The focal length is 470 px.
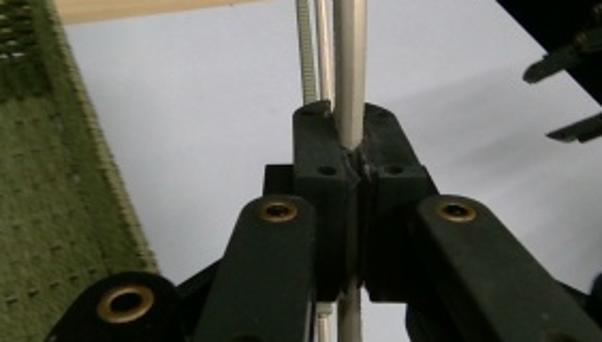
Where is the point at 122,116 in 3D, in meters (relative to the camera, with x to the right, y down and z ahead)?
(-0.143, -0.044, 0.372)

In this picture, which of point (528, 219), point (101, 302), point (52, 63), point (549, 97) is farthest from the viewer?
point (549, 97)

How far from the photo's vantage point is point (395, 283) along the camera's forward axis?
0.09m

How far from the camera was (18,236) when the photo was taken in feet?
0.98

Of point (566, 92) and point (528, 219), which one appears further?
point (566, 92)

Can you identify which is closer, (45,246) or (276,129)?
(45,246)

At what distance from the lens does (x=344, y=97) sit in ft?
0.31

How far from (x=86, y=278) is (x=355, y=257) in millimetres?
257

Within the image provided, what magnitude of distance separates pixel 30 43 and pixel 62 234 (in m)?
0.16

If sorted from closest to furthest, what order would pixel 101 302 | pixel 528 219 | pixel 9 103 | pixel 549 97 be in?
pixel 101 302
pixel 9 103
pixel 528 219
pixel 549 97

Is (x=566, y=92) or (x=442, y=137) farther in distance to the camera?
(x=566, y=92)

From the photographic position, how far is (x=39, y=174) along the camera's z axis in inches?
12.77

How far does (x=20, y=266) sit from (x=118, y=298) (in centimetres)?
27.4

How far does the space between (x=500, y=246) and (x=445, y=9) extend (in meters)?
0.59

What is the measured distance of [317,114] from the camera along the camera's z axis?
0.381 ft

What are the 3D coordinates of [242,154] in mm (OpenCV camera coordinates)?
(-48, -14, 385)

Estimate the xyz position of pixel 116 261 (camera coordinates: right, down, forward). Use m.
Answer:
(-0.103, 0.050, 0.264)

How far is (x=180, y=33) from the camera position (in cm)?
43.8

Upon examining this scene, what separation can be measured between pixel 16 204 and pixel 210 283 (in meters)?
0.29

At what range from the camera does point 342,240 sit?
8.6cm

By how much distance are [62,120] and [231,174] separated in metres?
0.13

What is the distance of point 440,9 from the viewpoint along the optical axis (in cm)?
59.1

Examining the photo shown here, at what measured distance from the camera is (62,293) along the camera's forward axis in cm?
28.9
